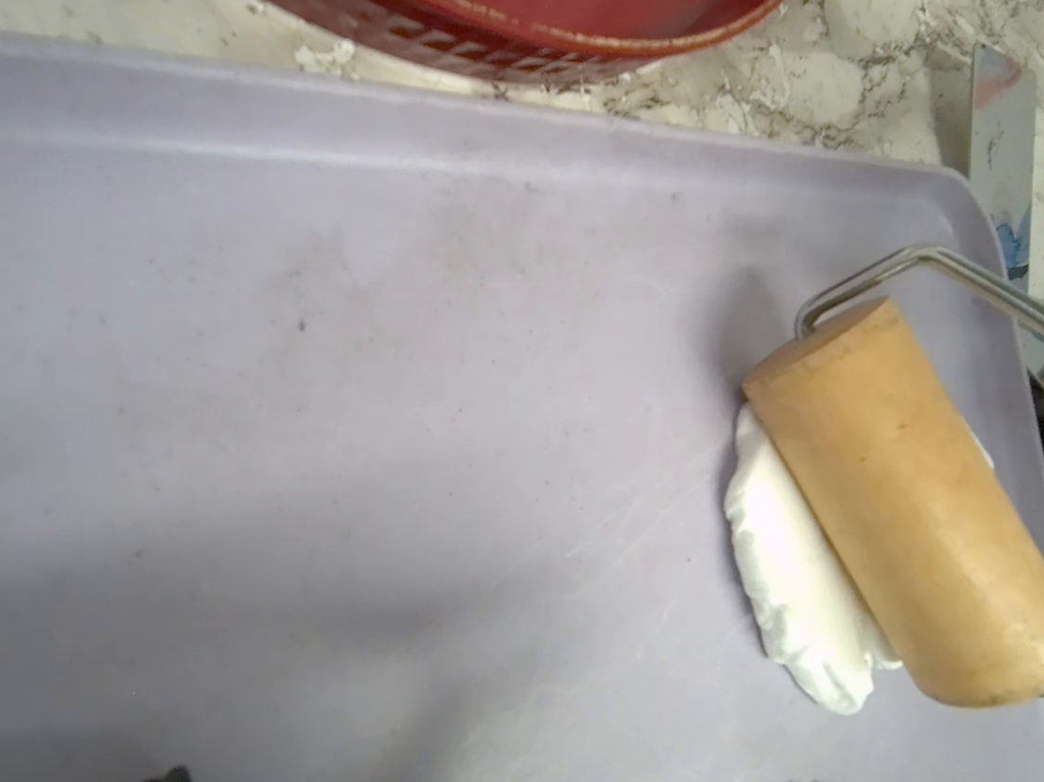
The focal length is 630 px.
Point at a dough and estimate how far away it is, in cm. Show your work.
Pixel: (817, 626)
Edges: (730, 480), (861, 706)
Size in the image = sqrt((861 - 730)^2 + (706 - 480)^2) = 261 px
Real size: about 7.3 cm
Depth = focal length * real size / size in the image = 630 * 7.3 / 261 = 17.6 cm
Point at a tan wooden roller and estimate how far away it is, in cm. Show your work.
Pixel: (848, 396)
Edges: (812, 335), (1024, 700)
Size in the image = sqrt((1024 - 812)^2 + (700 - 335)^2) = 422 px
Real size: about 9.7 cm
Depth = focal length * real size / size in the image = 630 * 9.7 / 422 = 14.5 cm
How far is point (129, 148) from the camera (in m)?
0.107
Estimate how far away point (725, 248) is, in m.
0.184
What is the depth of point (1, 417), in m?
0.093
